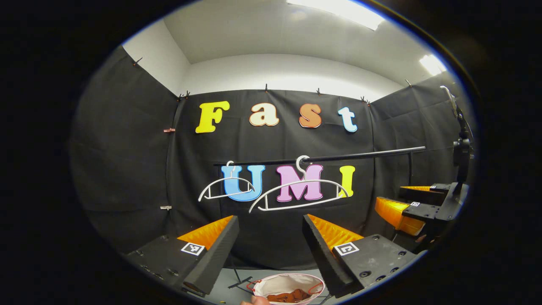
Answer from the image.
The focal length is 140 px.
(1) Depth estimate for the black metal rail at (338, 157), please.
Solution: 14.7 inches
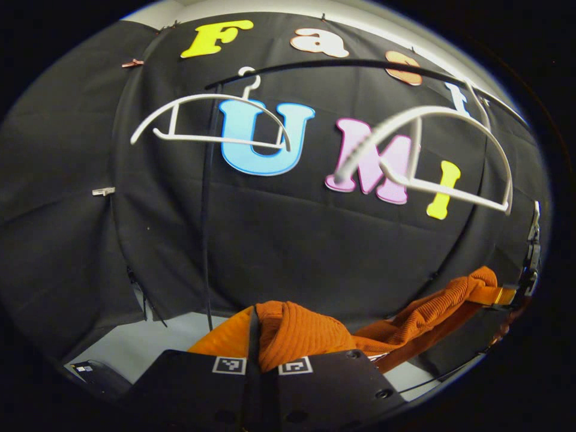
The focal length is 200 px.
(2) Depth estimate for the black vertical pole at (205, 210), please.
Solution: 18.3 inches
